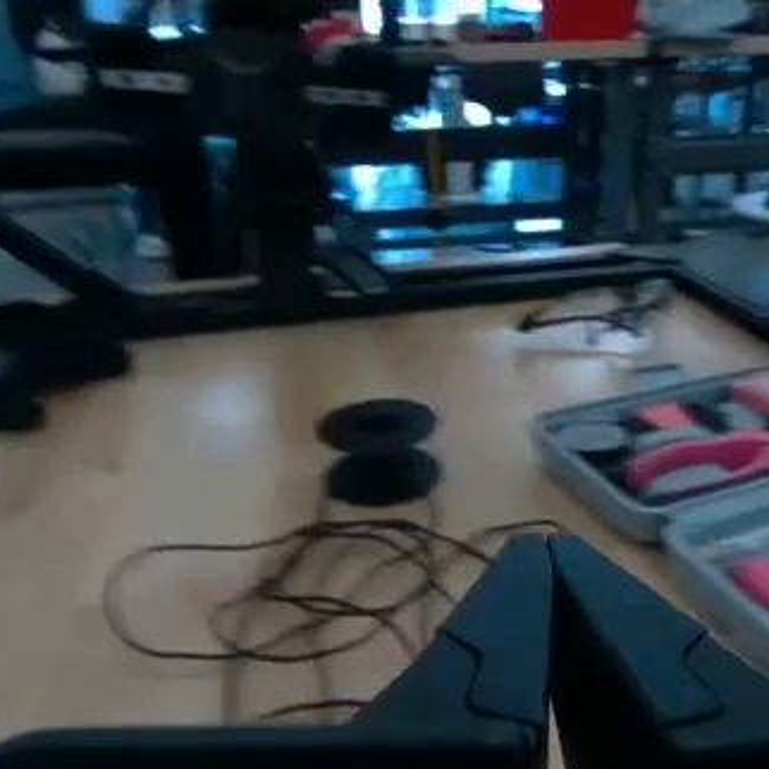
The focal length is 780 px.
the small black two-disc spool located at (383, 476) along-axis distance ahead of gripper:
30.9 cm
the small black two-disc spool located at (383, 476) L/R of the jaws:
left
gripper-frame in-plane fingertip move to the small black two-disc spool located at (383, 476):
left: 6.1 cm, down: 12.3 cm
